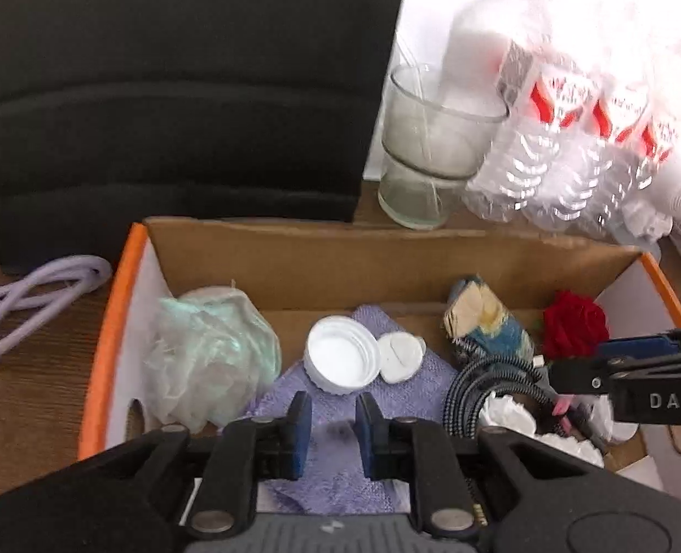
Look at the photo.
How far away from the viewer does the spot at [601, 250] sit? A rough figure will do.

The camera is 23 cm from the spot at [601, 250].

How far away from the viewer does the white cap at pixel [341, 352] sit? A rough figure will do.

The camera is 21 cm from the white cap at pixel [341, 352].

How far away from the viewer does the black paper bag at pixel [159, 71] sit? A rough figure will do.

The camera is 16 cm from the black paper bag at pixel [159, 71].

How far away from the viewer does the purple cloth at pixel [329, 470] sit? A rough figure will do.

The camera is 15 cm from the purple cloth at pixel [329, 470].

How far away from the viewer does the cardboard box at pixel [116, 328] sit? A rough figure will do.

The camera is 14 cm from the cardboard box at pixel [116, 328].

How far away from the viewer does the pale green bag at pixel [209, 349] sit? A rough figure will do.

The camera is 15 cm from the pale green bag at pixel [209, 349].

